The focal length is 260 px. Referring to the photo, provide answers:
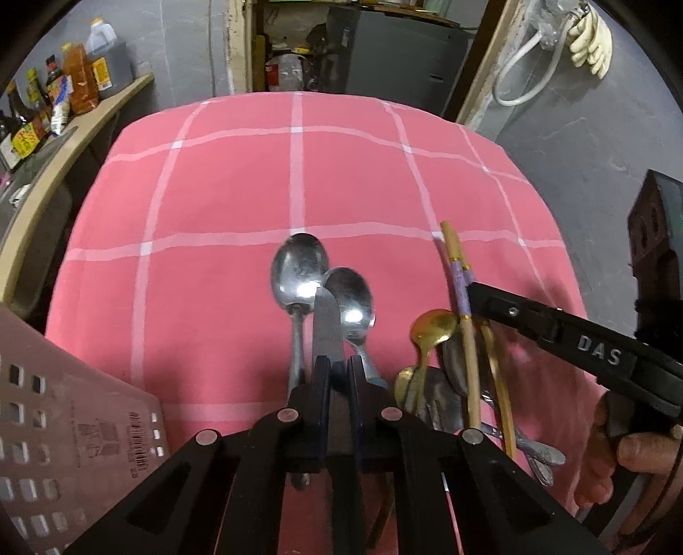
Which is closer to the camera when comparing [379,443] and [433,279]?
[379,443]

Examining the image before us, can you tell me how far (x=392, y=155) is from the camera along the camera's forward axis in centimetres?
20.5

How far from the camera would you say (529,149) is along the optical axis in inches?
21.07

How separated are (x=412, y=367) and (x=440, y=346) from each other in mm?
25

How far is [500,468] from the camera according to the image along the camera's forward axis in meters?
0.05

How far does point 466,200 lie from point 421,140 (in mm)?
84

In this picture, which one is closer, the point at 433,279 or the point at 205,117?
the point at 433,279

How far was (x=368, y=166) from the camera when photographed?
7.57 inches

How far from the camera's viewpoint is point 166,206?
0.15 meters

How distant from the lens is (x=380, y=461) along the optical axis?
0.212 ft

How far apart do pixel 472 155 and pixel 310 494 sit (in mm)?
345

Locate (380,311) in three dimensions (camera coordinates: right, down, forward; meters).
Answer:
(0.025, 0.008, 0.152)

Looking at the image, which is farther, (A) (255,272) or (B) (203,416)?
(A) (255,272)

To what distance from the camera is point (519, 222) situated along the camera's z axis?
0.21 meters

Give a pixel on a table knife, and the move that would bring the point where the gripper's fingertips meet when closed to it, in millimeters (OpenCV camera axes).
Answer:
[327,324], offset (-5, -21, 3)

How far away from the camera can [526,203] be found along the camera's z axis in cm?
23.1

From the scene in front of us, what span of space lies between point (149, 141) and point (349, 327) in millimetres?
251

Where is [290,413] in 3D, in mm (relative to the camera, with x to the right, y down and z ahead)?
(-15, 36, 76)
